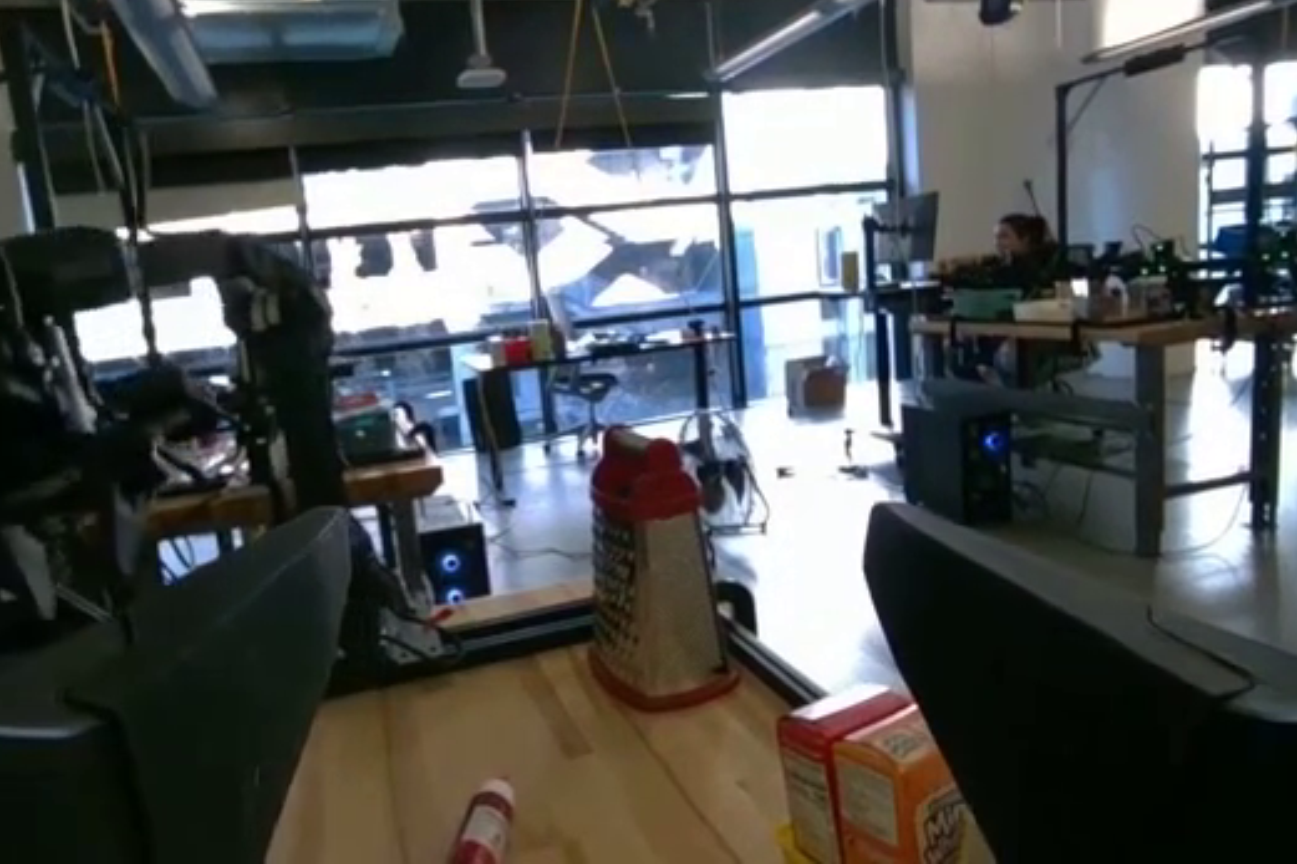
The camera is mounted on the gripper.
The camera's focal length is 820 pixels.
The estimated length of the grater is 26.1 cm.
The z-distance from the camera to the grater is 72.9 cm.
